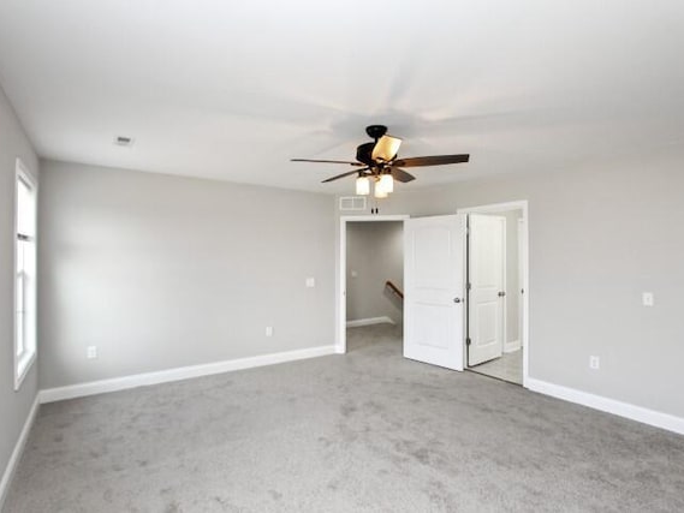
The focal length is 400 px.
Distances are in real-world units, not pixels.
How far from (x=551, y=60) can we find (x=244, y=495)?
2923mm

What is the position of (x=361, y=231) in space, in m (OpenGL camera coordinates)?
(0.40, 0.53, -8.43)

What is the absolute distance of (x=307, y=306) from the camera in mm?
5701

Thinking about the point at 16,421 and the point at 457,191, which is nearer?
the point at 16,421

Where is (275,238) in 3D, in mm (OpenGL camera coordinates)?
(-902, 245, -5406)

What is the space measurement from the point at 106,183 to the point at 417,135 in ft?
10.8

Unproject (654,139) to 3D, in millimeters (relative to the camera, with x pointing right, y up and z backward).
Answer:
(2519, 940, -3272)

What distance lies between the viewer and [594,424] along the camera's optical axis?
11.4 feet

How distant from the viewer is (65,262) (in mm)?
3987

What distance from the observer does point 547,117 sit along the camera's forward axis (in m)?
2.75

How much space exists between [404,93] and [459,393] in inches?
125

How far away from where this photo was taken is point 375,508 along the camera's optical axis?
228 cm

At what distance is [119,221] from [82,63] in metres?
2.62

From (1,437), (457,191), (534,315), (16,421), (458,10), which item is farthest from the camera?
(457,191)

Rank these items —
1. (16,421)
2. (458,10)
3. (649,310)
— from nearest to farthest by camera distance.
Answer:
(458,10) → (16,421) → (649,310)

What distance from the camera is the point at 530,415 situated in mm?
3663

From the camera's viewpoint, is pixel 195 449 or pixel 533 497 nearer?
pixel 533 497

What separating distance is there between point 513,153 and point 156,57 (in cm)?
303

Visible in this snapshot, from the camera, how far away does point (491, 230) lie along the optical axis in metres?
5.53

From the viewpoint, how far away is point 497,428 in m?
3.37

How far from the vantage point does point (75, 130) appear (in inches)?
119

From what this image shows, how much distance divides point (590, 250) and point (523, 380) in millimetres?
1594
